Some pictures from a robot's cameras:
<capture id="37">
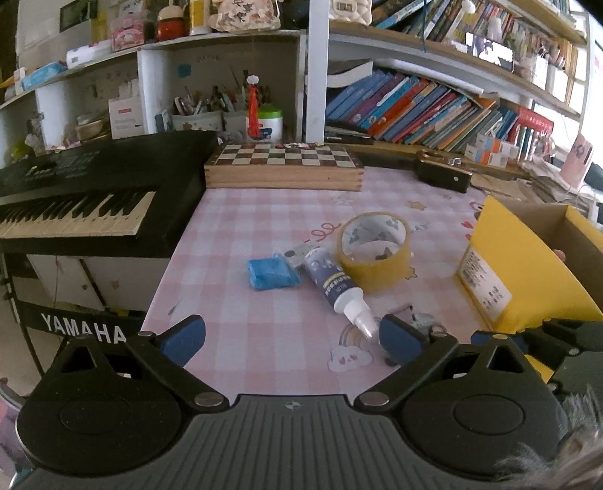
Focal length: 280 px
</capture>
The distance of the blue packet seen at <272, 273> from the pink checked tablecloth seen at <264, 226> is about 12.3 cm.
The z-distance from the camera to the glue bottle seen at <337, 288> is 26.5 cm.
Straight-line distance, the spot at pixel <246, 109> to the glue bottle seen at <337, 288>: 62.7 cm.
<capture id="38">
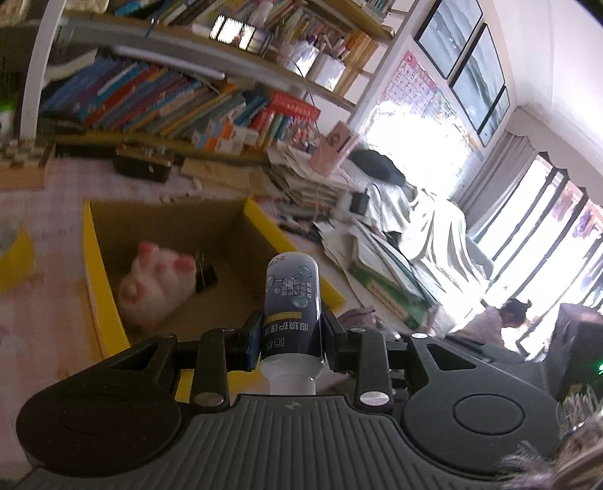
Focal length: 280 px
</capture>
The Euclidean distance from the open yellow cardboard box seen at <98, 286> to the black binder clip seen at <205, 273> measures 18.9 cm.
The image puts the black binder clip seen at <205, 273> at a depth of 39.2 cm.
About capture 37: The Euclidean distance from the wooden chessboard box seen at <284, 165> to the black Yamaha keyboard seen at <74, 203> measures 41.5 cm.
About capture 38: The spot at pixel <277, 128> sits 85.9 cm from the camera.
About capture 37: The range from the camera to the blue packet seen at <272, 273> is 29.4 cm.
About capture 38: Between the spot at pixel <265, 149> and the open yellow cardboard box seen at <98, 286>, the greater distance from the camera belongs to the spot at pixel <265, 149>.
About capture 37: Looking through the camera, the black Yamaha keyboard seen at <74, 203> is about 42.4 cm away.
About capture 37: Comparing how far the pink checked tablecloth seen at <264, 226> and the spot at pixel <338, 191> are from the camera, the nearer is the pink checked tablecloth seen at <264, 226>.
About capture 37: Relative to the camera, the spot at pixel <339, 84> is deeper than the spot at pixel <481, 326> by 28.8 cm.
